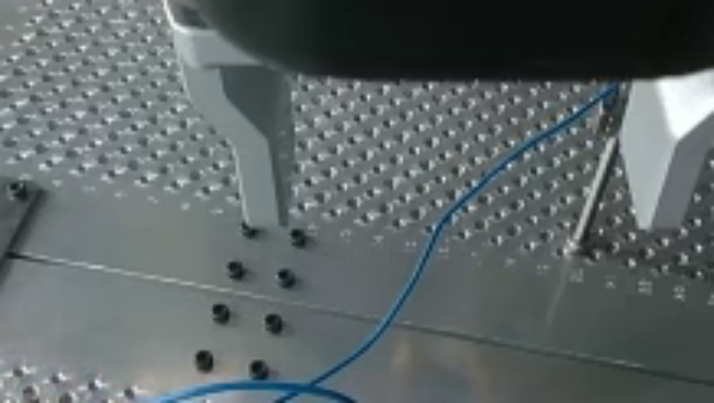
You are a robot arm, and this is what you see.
Input: Tell me the distance between the camera and the point at (204, 230). (Unit: cm) A rough figure will do.
Output: 60 centimeters
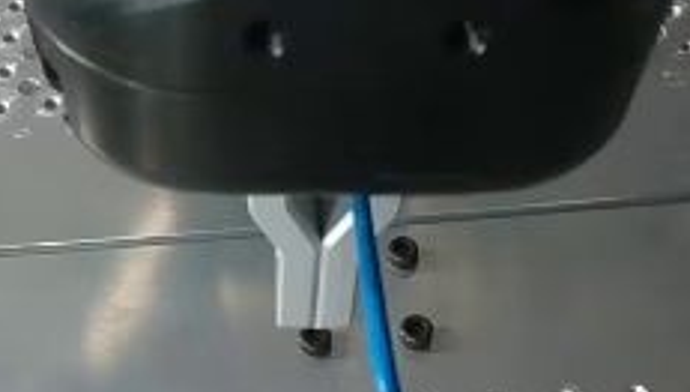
Input: Tell me the distance between the camera and the point at (422, 300). (Unit: cm) A rough figure will do.
Output: 29 centimeters
